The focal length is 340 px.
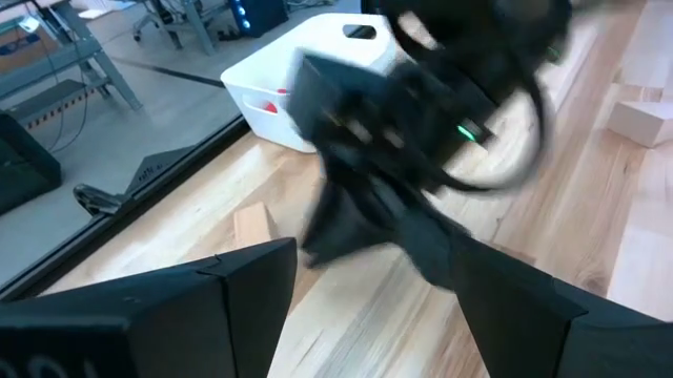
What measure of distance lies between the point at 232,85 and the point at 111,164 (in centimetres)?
231.9

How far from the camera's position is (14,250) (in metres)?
1.82

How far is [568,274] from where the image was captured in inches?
9.23

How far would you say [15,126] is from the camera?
2043 millimetres

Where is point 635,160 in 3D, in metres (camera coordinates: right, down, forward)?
(0.257, -0.028, 0.293)

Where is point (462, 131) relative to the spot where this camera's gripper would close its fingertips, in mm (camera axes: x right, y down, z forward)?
(58, -53, 80)

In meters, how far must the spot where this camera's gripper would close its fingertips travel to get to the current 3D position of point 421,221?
0.06

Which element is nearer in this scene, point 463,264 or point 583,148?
point 463,264

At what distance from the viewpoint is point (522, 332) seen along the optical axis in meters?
0.07

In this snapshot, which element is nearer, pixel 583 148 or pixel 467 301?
pixel 467 301

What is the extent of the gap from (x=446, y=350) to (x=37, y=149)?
279.9 centimetres

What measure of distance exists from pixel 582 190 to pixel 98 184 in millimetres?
2494

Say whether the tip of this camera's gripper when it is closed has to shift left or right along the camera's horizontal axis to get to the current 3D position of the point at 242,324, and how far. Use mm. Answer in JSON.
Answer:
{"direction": "left", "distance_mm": 29}

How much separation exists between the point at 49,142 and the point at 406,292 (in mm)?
3362

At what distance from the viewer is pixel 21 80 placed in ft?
7.84

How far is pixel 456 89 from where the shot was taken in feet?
0.58

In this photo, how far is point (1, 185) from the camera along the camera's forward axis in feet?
6.79

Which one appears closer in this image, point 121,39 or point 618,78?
point 618,78

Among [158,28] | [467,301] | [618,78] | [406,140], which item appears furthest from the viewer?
[158,28]

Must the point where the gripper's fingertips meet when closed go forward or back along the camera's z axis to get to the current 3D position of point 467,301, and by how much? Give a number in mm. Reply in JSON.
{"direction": "back", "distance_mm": 17}

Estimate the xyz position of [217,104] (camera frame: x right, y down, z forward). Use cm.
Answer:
(-90.5, -65.2, 250.5)

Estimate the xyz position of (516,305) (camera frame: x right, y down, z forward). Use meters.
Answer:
(0.037, 0.023, 0.071)

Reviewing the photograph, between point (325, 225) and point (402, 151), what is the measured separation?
3.17 inches

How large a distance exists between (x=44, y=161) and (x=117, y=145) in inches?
16.39

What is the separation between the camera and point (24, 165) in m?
2.09

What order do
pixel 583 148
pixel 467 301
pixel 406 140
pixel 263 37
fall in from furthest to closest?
pixel 263 37, pixel 583 148, pixel 406 140, pixel 467 301

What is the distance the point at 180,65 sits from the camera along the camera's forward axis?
10.620 ft
